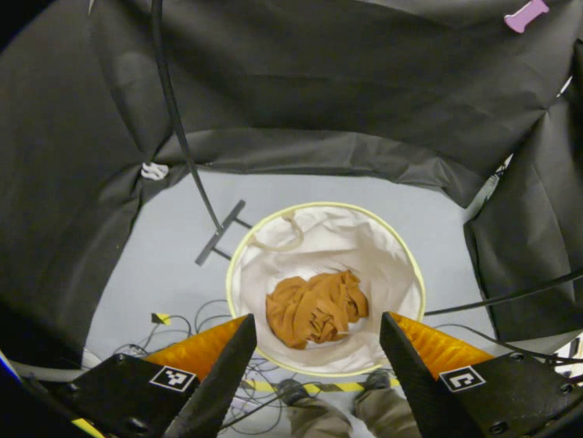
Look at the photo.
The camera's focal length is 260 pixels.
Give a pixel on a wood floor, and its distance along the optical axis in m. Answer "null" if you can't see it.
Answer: null
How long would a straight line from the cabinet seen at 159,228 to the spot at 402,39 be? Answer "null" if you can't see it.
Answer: null
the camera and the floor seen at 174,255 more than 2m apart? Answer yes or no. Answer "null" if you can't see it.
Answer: No.
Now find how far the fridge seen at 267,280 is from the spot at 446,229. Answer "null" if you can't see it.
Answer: null
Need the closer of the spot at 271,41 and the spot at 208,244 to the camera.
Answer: The spot at 271,41.
